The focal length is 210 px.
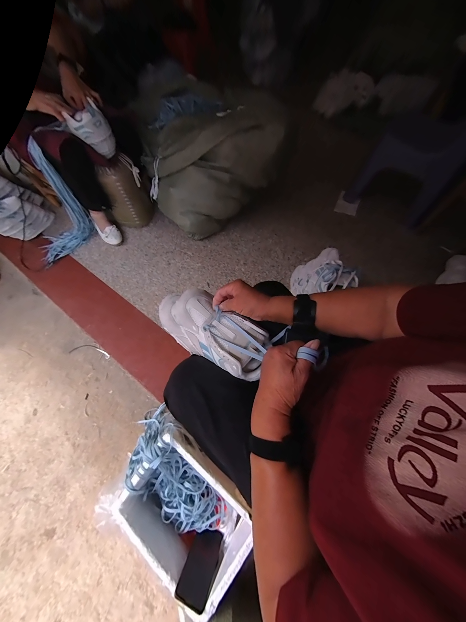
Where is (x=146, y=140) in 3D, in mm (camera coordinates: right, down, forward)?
(-411, -814, 1019)

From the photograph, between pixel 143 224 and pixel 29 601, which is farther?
pixel 143 224

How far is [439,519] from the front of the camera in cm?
14.7

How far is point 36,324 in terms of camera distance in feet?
3.22

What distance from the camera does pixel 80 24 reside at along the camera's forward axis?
53.31 inches

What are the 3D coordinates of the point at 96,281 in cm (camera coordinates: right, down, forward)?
(-66.5, -14.3, 104.1)

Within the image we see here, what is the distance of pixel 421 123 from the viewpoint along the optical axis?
105.8 cm

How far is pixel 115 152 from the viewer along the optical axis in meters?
0.90

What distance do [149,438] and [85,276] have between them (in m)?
0.83

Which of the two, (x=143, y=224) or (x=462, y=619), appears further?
(x=143, y=224)

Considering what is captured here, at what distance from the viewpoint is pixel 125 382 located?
0.85m

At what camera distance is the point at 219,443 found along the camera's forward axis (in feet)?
1.21

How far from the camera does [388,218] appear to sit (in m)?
1.06

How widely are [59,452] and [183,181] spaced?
1.18 m

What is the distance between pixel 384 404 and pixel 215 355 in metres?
0.28

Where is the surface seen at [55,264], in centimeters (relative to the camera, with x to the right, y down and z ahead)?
(-90.9, -23.9, 109.4)

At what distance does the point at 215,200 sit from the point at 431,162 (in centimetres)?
88.2

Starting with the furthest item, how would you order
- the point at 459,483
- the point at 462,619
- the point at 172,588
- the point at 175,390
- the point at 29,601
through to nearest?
the point at 29,601
the point at 172,588
the point at 175,390
the point at 459,483
the point at 462,619

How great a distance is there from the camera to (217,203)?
1007 millimetres

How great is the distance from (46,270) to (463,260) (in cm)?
183.4

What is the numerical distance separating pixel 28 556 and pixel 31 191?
158.6 centimetres

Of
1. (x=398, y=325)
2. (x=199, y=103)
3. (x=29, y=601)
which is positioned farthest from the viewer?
(x=199, y=103)

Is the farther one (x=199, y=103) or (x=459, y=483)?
(x=199, y=103)
